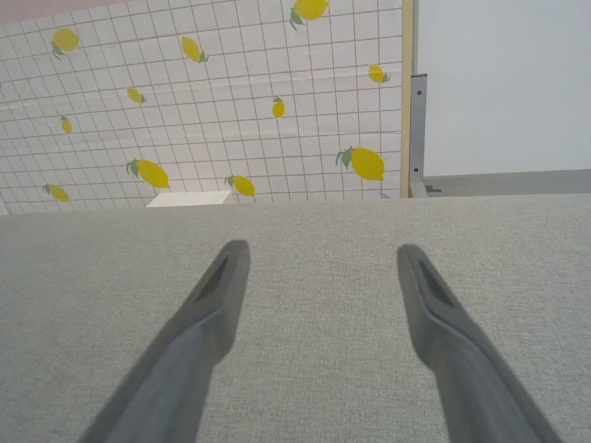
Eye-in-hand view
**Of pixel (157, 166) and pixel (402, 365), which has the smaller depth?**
pixel (402, 365)

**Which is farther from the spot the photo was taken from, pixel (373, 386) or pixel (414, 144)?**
pixel (414, 144)

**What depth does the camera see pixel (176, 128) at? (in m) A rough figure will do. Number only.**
0.96

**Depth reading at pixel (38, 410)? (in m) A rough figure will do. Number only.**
0.24

